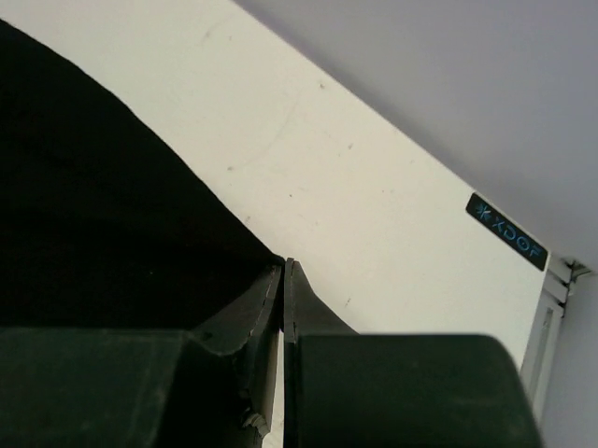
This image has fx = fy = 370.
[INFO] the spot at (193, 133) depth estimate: 33.3 cm
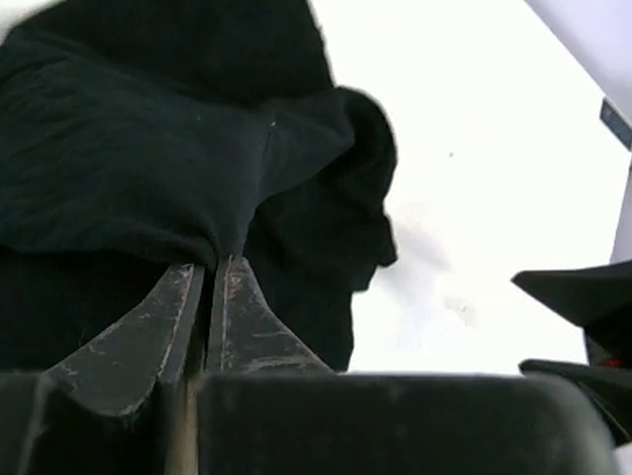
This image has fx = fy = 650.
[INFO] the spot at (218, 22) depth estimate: 43.1 cm
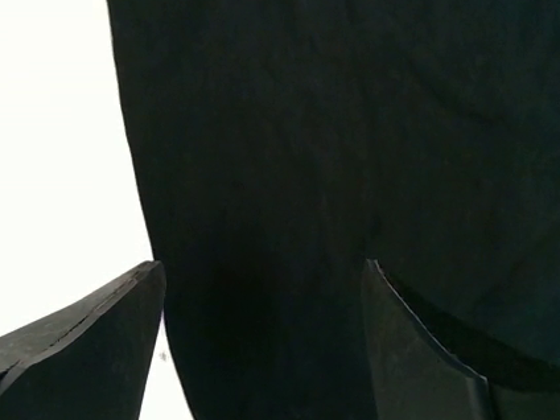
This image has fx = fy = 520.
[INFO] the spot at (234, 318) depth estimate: 19.7 cm
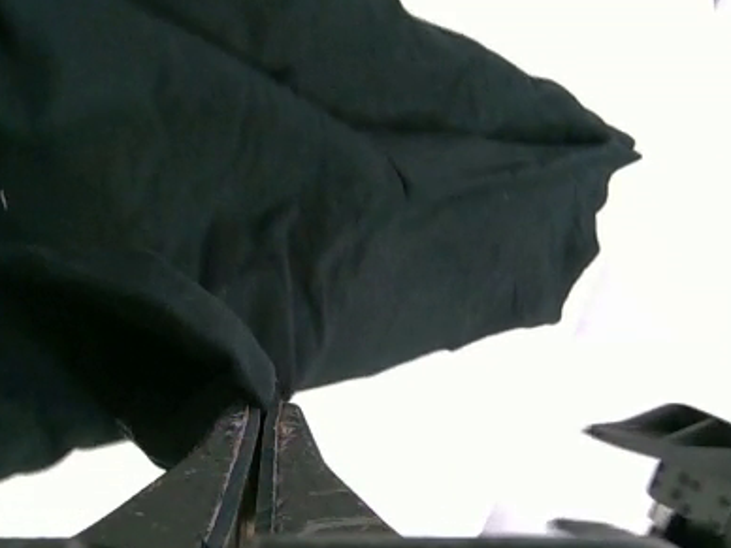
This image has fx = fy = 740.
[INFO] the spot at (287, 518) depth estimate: 8.3 cm
